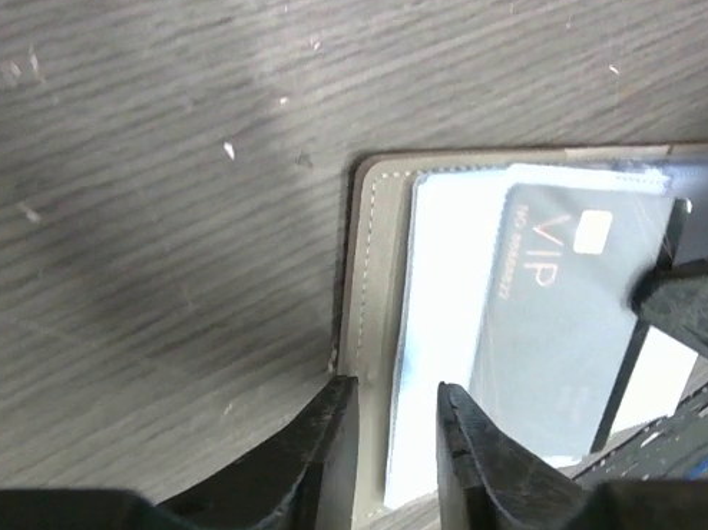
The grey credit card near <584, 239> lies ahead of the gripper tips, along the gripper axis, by 0.038 m.
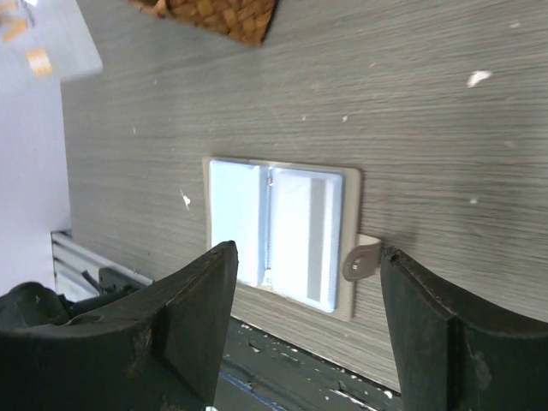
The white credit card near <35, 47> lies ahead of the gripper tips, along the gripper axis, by 0.086 m.
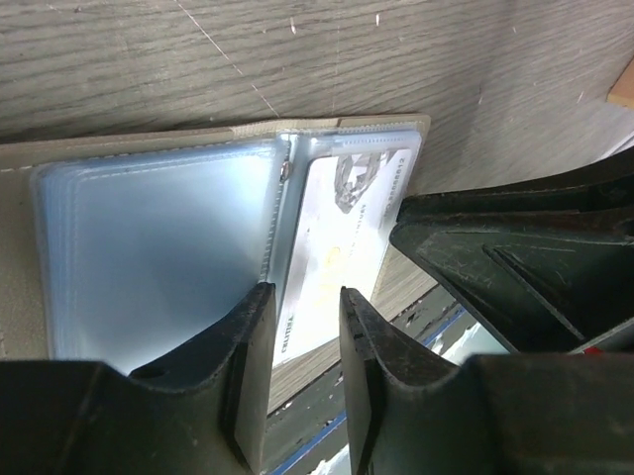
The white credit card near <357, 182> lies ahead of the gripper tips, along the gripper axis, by 0.032 m.
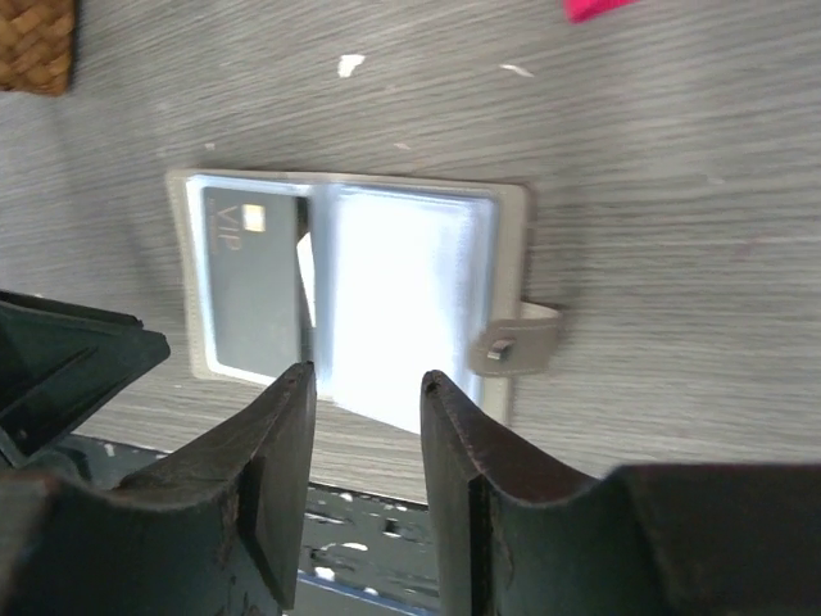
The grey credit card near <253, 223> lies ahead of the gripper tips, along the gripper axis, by 0.104 m.
